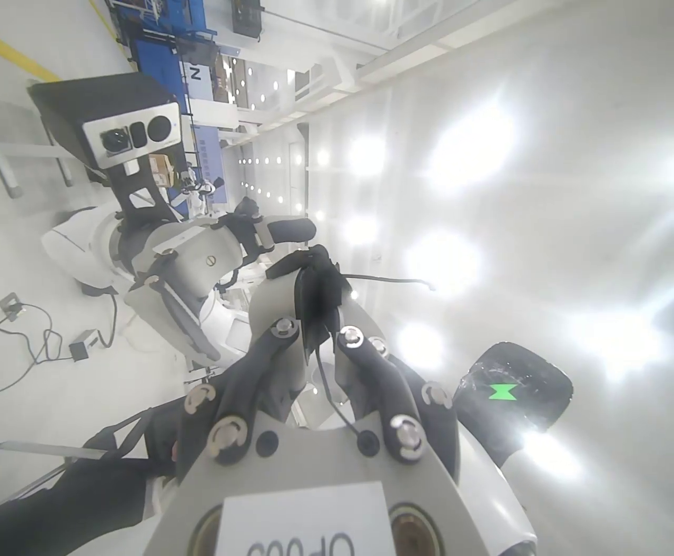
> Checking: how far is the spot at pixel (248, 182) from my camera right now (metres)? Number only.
7.35
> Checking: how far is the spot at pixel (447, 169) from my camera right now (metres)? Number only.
3.62
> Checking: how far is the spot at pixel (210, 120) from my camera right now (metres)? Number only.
5.38
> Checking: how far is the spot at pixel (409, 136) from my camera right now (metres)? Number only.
4.04
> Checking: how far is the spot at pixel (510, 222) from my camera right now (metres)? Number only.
3.08
